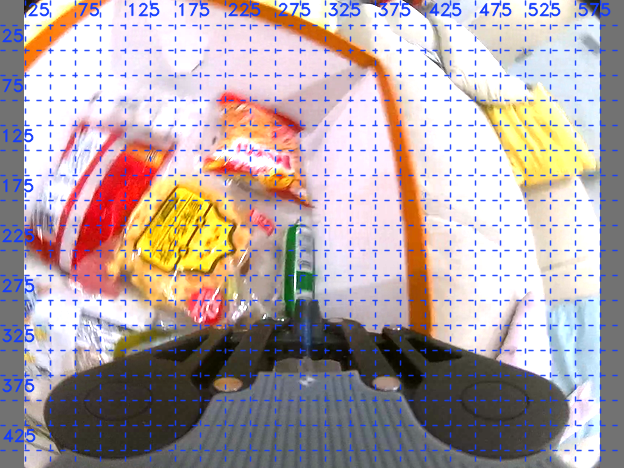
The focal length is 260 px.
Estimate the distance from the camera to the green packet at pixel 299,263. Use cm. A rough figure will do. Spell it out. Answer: nineteen centimetres
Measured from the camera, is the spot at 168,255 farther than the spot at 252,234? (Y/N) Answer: N
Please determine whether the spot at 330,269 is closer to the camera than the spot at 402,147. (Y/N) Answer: N
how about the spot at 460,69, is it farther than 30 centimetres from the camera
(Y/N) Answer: Y
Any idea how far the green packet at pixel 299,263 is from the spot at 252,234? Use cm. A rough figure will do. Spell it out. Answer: four centimetres
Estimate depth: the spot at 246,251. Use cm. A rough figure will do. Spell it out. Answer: fifteen centimetres
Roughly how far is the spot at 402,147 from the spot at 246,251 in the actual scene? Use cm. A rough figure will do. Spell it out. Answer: eleven centimetres
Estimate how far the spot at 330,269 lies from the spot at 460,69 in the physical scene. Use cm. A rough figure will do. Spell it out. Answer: ninety-three centimetres
